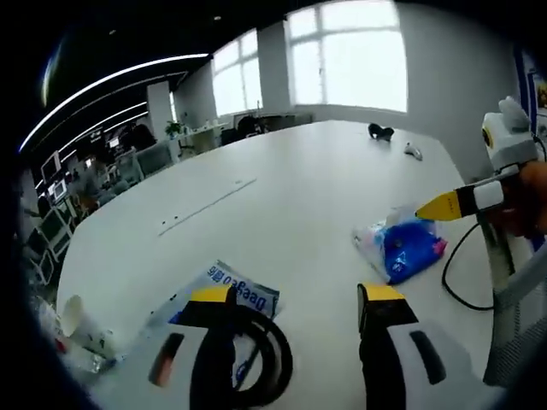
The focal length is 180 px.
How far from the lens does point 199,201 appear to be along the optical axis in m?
0.409

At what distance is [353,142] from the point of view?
0.810 m

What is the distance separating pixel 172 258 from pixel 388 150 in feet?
2.725

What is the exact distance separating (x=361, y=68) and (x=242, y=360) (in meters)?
2.638

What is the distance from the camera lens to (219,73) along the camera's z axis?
307.0 cm

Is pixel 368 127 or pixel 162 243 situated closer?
pixel 162 243

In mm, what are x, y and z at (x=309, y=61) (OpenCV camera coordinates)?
(267, -2183, 1979)

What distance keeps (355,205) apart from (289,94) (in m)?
2.785

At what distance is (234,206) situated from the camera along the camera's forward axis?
0.374 metres

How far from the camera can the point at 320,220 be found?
31.1 cm

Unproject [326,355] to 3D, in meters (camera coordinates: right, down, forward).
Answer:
(0.033, 0.138, 0.130)

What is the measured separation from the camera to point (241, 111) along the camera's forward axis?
3295mm

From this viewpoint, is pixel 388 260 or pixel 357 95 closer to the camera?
pixel 388 260

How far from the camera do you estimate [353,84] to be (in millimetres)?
1846

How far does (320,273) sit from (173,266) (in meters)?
0.225

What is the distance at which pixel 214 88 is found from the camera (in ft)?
11.082

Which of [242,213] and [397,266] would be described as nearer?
[397,266]

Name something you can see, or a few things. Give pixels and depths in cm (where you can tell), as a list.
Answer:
- coiled black cable (256,363)
- paper cup (73,316)
- thin black cable (444,278)
- crumpled blue plastic bag (408,249): 21.2 cm
- blue label (249,295): 17.8 cm
- white table (282,196): 39.1 cm
